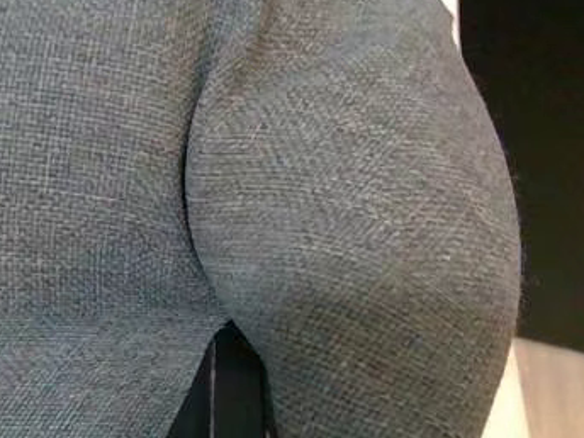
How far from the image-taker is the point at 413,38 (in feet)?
0.380

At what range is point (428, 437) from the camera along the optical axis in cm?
7.3

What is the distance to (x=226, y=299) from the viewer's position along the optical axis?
0.095m

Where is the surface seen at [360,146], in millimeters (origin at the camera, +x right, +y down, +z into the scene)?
(9, -10, 93)

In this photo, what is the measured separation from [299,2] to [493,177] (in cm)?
4.1

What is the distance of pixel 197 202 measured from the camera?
96mm

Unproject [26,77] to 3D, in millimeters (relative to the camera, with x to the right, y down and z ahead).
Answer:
(-38, -20, 95)

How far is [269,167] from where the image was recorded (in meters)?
0.091

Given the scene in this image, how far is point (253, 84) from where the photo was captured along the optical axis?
0.101 metres

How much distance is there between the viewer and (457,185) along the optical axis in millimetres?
95

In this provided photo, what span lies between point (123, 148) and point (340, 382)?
0.045 meters

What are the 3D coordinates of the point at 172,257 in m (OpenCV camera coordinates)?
(-0.018, 0.006, 0.102)

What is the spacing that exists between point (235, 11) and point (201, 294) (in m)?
0.045

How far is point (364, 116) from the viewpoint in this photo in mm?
98

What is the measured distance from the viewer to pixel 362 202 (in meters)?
0.086

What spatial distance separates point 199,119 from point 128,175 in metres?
0.013
